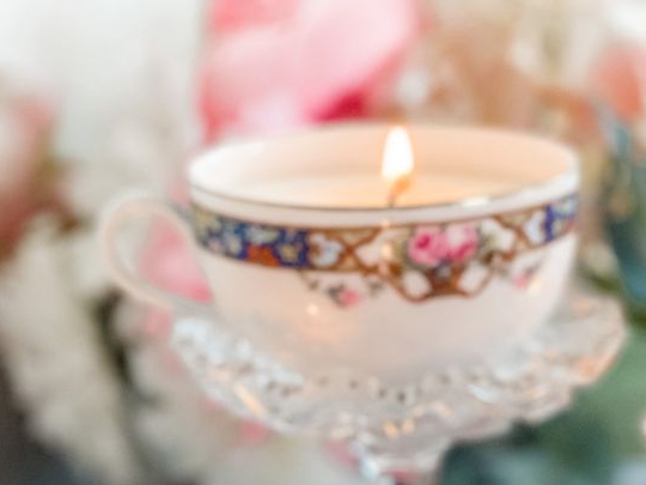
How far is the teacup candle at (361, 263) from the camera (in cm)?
80.7
